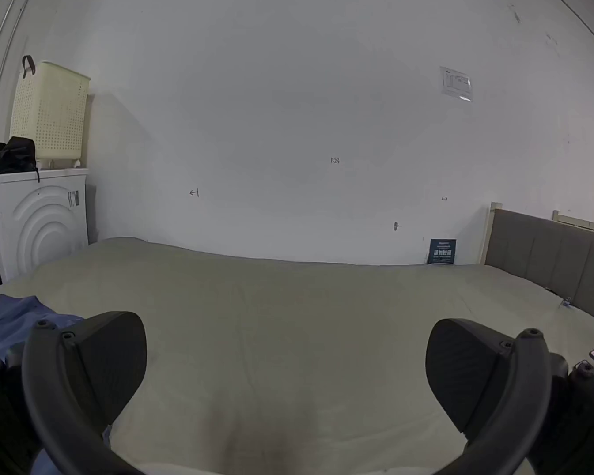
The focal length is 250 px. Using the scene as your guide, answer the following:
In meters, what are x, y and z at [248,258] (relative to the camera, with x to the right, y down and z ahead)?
(-0.213, 0.097, 1.094)

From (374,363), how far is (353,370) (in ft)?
0.172

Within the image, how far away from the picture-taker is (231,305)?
0.686 metres

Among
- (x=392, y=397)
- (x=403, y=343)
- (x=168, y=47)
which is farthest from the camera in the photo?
(x=168, y=47)

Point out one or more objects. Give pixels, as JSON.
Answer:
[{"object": "cream basket", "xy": [49, 114]}, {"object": "shirt", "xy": [2, 337]}]

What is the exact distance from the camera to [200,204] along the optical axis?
1.106 meters

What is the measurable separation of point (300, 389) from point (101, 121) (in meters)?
1.485

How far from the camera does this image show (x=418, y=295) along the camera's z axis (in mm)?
825

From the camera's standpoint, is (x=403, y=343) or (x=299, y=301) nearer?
(x=403, y=343)

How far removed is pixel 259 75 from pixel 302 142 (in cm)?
37.3

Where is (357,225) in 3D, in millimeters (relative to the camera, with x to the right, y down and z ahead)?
(282, -53, 1157)

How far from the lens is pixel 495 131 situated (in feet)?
3.492

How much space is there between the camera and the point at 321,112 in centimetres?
102.1

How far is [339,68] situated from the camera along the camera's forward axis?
3.170ft

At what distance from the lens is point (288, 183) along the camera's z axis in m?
1.097

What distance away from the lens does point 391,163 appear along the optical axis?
1094 millimetres

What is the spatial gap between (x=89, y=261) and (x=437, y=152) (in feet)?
5.362

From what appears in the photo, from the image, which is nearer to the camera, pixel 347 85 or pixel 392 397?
pixel 392 397
